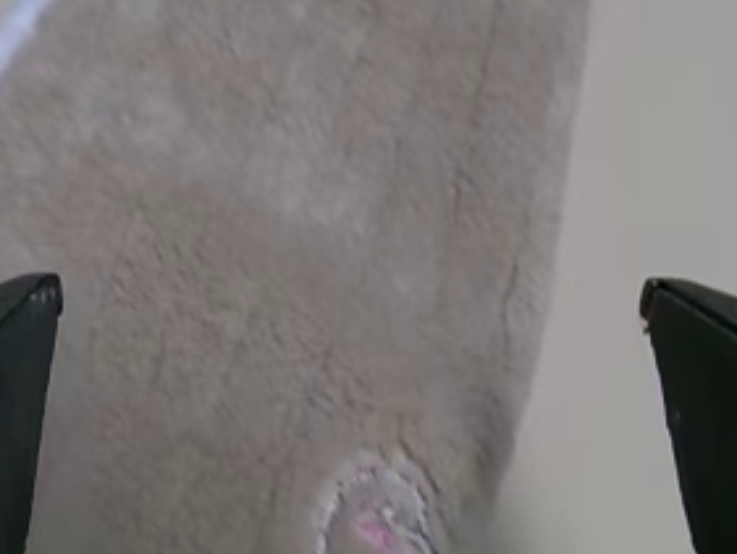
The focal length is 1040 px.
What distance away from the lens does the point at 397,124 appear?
0.691ft

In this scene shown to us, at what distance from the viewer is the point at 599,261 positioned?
0.208 m

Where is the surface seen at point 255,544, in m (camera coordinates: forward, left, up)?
(0.173, 0.019, -0.044)

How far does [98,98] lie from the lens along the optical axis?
0.210 metres

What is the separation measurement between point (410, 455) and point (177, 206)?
64 millimetres

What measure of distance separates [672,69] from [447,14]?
52mm

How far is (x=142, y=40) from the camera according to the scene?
21.8 centimetres

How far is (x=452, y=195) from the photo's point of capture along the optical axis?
20.6 cm

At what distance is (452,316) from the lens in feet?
0.643

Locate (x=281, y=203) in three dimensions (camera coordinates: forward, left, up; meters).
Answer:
(0.200, 0.017, 0.014)

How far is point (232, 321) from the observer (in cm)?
18.9

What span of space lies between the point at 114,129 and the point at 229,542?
0.085 metres

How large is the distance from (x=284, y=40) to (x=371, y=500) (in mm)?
98

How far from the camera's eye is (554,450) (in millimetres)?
188

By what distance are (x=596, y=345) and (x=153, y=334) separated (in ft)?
0.269

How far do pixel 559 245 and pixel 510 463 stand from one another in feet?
0.153

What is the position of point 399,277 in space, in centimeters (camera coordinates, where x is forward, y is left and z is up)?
(19.7, -0.5, 0.0)

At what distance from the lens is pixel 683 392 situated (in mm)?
115
